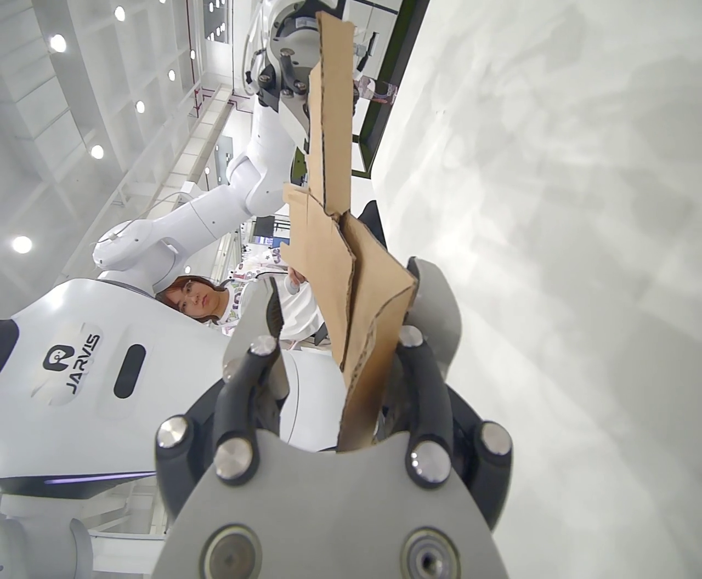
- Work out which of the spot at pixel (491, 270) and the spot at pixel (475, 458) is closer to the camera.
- The spot at pixel (475, 458)
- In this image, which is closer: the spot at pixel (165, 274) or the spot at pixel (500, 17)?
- The spot at pixel (500, 17)
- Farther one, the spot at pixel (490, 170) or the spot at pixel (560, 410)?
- The spot at pixel (490, 170)
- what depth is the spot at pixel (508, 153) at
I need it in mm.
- Approx. 256 mm
